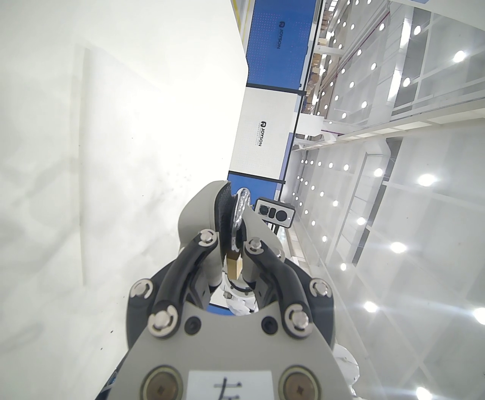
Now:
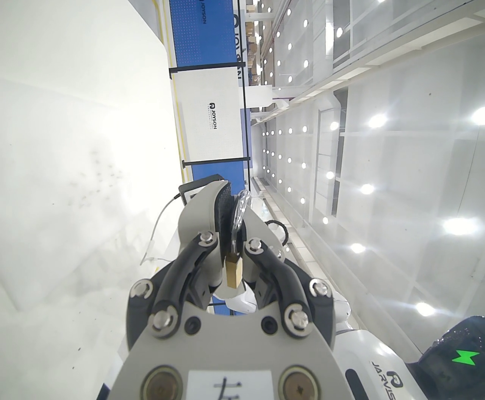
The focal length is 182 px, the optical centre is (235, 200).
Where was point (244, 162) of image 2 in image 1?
[278, 184]
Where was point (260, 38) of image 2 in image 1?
[324, 70]
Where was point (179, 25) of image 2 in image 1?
[254, 44]
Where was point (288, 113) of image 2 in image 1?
[333, 147]
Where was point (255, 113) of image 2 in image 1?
[300, 139]
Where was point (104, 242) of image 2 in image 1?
[160, 236]
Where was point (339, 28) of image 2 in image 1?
[407, 78]
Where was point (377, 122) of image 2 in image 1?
[425, 180]
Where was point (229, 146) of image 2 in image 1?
[268, 165]
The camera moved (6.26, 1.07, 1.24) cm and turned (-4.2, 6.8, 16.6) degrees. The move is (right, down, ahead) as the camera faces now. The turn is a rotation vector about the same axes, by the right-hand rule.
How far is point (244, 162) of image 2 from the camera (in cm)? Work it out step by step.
Same point in image 1: (278, 184)
Lens distortion: small
With the camera's turn undone = (278, 184) rotated by (4.2, -6.8, -16.6) degrees = (248, 163)
Shift in x = 248 - 244 = 4 px, too small to triangulate
Depth by eye ≈ 281.4 cm
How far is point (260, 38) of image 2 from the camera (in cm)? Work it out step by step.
Same point in image 1: (324, 70)
Lens distortion: too large to triangulate
Depth by eye ≈ 596.8 cm
